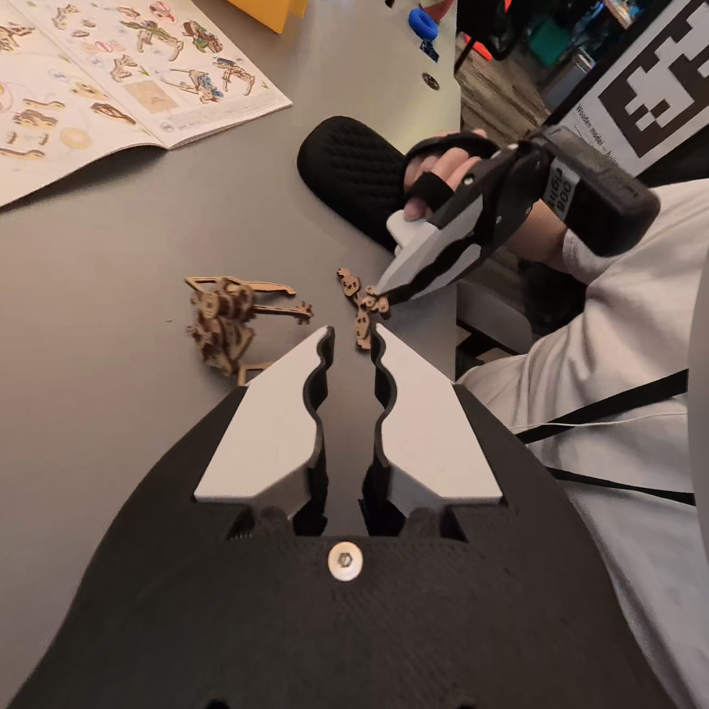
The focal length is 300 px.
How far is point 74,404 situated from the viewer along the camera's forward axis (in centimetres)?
15.5

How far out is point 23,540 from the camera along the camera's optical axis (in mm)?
132

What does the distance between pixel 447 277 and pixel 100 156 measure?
0.260m

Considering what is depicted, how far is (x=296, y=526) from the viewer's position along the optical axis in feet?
0.599

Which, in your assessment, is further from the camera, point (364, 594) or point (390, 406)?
point (390, 406)

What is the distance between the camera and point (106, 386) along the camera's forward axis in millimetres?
164

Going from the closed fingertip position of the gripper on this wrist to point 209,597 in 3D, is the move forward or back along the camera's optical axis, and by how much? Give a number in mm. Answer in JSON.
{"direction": "back", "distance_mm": 107}

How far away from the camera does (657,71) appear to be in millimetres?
464

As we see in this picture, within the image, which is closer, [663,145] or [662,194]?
[662,194]

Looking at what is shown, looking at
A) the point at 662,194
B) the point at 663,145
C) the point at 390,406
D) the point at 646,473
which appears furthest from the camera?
the point at 663,145

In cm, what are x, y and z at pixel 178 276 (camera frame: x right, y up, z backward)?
(-11.9, 5.3, -20.1)

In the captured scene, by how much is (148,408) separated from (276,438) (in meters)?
0.134

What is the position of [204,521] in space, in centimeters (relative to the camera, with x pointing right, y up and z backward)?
(-3.0, -3.4, -6.0)

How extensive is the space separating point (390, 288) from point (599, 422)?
0.711 ft

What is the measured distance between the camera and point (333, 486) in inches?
7.91

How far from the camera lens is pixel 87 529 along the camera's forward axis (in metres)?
0.142

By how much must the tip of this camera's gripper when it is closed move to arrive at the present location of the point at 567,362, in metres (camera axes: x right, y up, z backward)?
(0.220, -0.023, -0.154)

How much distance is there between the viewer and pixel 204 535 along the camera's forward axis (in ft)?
0.188

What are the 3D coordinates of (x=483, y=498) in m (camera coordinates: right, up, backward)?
(0.028, -0.031, -0.063)

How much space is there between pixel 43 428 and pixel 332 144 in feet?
1.017

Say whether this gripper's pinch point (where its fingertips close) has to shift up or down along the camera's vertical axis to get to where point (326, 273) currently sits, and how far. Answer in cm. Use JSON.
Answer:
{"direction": "up", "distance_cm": 5.6}

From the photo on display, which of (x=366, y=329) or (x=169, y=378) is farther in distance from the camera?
(x=366, y=329)

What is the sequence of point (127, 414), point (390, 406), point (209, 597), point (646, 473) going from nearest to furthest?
1. point (209, 597)
2. point (390, 406)
3. point (127, 414)
4. point (646, 473)

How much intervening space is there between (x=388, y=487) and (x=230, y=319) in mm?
129

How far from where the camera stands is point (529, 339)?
0.564 m

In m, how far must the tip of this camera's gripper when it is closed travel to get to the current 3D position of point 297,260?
0.125

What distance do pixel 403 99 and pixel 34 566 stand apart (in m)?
0.577
